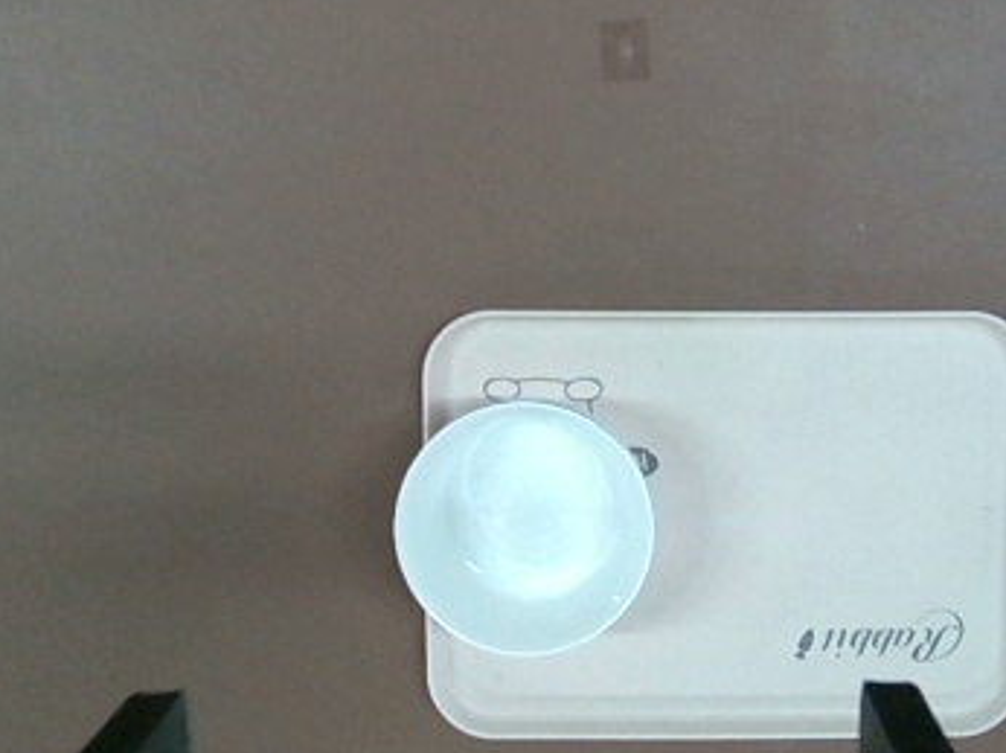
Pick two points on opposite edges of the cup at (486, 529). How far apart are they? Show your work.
True size ≈ 11.8 cm
Endpoints: (396, 529), (652, 529)
Apparent size = 652 − 396 = 256 px
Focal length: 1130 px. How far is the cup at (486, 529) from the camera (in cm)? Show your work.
Depth = focal length × true size / apparent size = 1130 × 11.8 / 256 = 52.1 cm
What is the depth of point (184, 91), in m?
0.557
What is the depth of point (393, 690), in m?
0.580
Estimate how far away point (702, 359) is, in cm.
56.6
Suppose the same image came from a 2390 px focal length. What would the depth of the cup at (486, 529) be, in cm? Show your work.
Depth = focal length × true size / apparent size = 2390 × 11.8 / 256 = 110.2 cm
